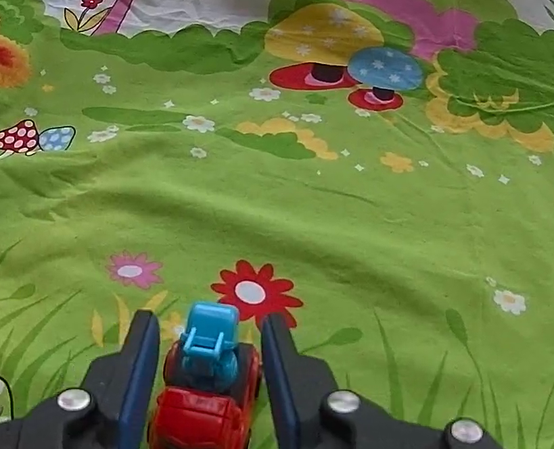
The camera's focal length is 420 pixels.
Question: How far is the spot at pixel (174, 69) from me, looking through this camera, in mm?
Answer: 282

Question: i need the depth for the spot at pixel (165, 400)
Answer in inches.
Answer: 4.6

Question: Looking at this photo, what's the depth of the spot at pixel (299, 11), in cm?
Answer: 29.2

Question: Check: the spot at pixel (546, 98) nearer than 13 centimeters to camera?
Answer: no

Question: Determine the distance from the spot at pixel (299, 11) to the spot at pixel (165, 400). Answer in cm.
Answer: 28.5

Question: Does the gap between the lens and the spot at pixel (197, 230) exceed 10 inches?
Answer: no

